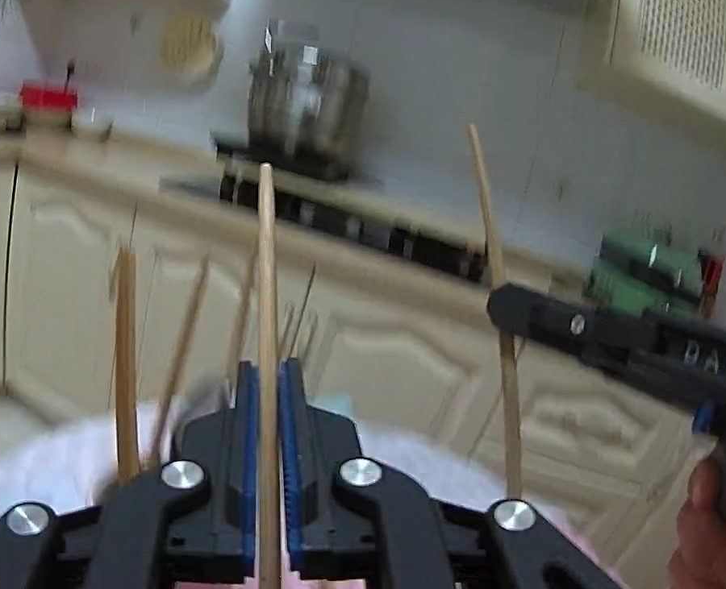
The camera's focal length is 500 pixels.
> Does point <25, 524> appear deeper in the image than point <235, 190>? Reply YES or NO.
NO
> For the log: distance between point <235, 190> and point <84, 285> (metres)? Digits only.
0.424
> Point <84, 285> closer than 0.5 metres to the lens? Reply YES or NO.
NO
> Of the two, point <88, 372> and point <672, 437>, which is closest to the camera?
point <672, 437>
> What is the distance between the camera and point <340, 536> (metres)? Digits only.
0.077
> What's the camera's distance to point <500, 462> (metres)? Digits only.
0.923
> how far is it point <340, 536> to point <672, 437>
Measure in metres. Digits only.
1.044
